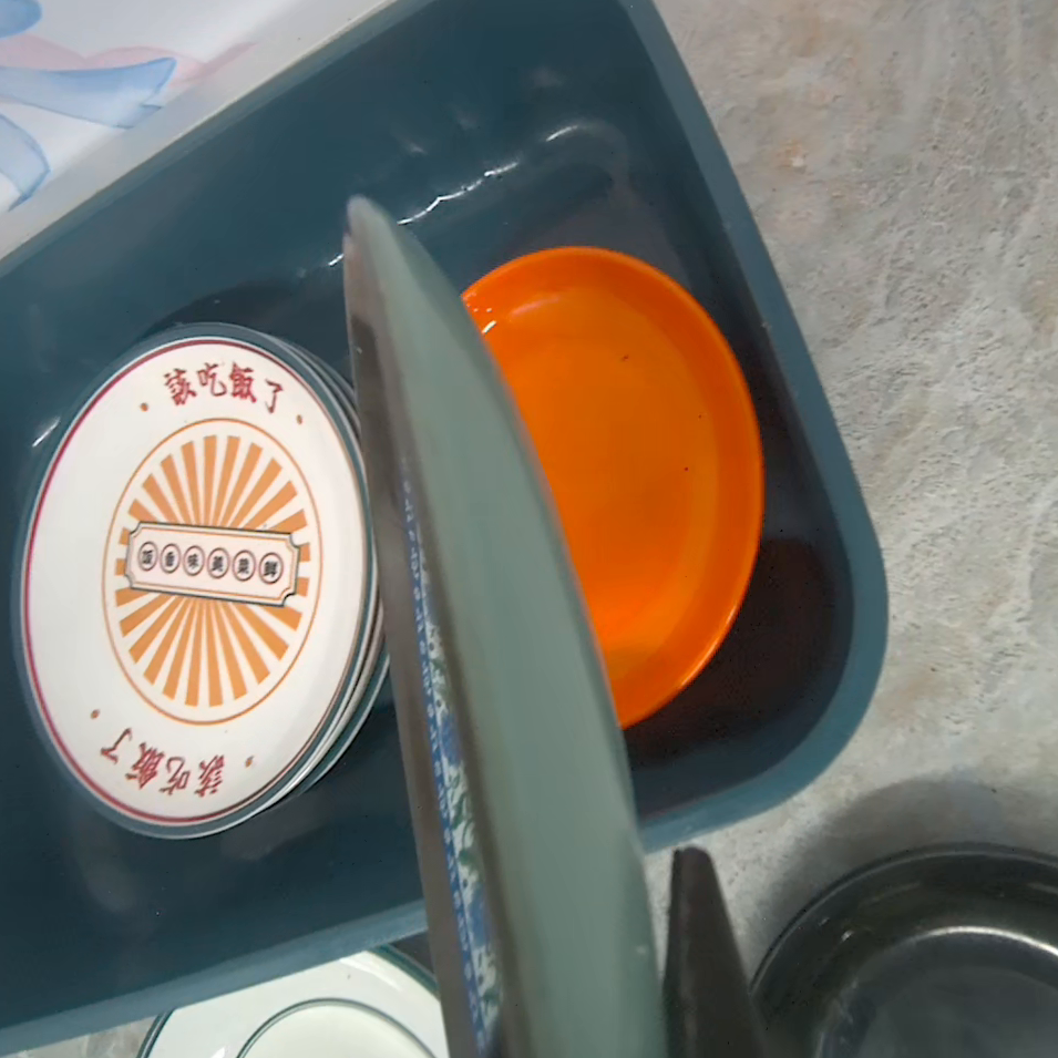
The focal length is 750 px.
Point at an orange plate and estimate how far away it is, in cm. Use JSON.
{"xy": [612, 356], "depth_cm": 25.0}
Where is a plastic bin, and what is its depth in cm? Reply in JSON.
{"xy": [507, 111], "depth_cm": 27.5}
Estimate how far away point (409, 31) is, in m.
0.242
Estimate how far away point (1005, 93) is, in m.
0.252
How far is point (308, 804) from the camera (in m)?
0.289
